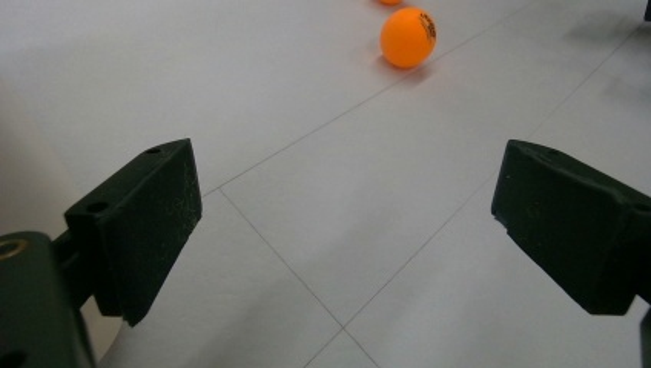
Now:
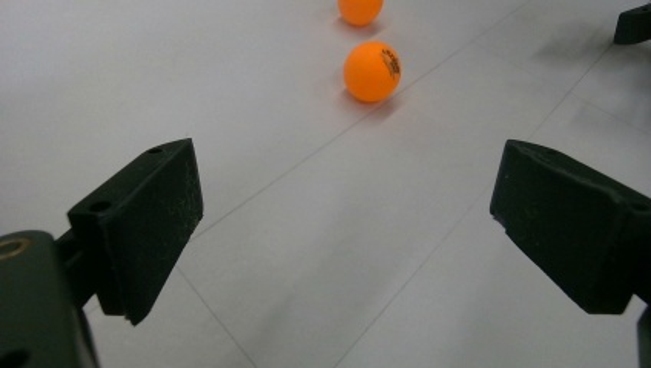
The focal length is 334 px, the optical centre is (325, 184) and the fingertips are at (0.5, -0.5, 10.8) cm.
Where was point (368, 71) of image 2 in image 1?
[404, 34]
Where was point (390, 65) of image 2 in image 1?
[428, 28]
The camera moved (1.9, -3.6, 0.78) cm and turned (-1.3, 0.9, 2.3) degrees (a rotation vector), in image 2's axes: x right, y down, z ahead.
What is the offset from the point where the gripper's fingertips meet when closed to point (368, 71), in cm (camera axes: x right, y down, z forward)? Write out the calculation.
Match in image 1: (404, 34)
Lens distortion: small
Without the rotation = (404, 34) rotated by (1.3, -0.9, -2.3) degrees = (393, 22)
Parallax in y = 22 − 71 = -49 px
Pixels from centre = 22 − 184 = -162 px
Depth = (focal length × move down − pixels from centre × move ahead) / parallax = (334 × (-3.6) − (-162) × 0.78) / (-49) = (-1202.4 − (-126.36)) / (-49) = -1076.04 / (-49) = 22.0 cm
Right of the camera = (x − centre x) × depth / focal length = (368 − 325) × 22.0 / 334 = 2.8 cm
Down from the camera = (y − centre y) × depth / focal length = (71 − 184) × 22.0 / 334 = -7.4 cm
From the fingertips = (right, down, depth) − fingertips = (2.8, -7.4, 22.0) − (0.5, -0.5, 10.8) = (2.3, -6.9, 11.2) cm
Would closing now pinch that exact spot? no
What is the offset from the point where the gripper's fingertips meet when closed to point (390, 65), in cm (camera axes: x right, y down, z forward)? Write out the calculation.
Match in image 1: (428, 28)
Lens distortion: small
Without the rotation = (428, 28) rotated by (1.3, -0.9, -2.3) degrees = (417, 15)
Parallax in y = 15 − 65 = -50 px
Pixels from centre = 15 − 184 = -169 px
Depth = (focal length × move down − pixels from centre × move ahead) / parallax = (334 × (-3.6) − (-169) × 0.78) / (-50) = (-1202.4 − (-131.82)) / (-50) = -1070.58 / (-50) = 21.4 cm
Right of the camera = (x − centre x) × depth / focal length = (390 − 325) × 21.4 / 334 = 4.2 cm
Down from the camera = (y − centre y) × depth / focal length = (65 − 184) × 21.4 / 334 = -7.6 cm
From the fingertips = (right, down, depth) − fingertips = (4.2, -7.6, 21.4) − (0.5, -0.5, 10.8) = (3.7, -7.1, 10.6) cm
Would closing now pinch that exact spot? no
